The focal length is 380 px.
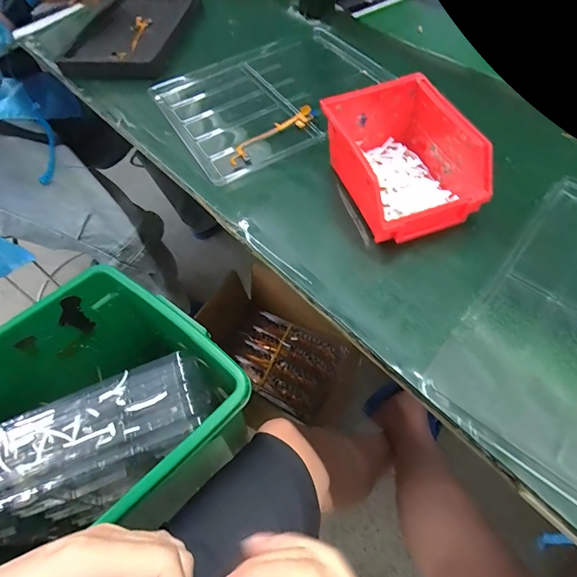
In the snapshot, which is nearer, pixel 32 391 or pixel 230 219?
pixel 230 219

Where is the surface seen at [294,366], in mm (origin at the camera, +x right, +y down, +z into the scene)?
(13, 175, 838)

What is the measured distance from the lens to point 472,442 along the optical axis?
0.260 meters

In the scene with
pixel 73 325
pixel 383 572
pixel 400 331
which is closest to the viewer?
pixel 400 331

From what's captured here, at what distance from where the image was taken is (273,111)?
475 millimetres

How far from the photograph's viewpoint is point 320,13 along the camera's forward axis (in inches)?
24.09

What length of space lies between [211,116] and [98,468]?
1.447ft

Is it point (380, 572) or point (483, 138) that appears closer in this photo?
point (483, 138)

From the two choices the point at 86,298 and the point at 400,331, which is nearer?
the point at 400,331

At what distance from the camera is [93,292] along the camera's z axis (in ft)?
1.804

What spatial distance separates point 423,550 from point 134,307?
0.562 metres

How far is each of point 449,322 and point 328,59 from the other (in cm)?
45.3

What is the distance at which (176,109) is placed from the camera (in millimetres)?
496

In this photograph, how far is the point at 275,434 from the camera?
0.525 meters

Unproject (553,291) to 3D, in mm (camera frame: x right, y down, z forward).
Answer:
(221, 2, 313)

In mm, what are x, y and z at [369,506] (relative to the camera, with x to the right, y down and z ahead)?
(181, 489, 842)

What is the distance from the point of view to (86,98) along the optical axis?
538 millimetres

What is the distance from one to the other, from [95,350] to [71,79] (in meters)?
0.427

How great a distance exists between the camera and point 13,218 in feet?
2.267

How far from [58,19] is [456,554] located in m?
1.140

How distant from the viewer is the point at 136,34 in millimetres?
632

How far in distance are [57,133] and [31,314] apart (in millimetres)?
591

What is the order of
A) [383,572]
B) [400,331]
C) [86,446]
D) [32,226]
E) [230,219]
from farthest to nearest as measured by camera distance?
[383,572]
[32,226]
[86,446]
[230,219]
[400,331]
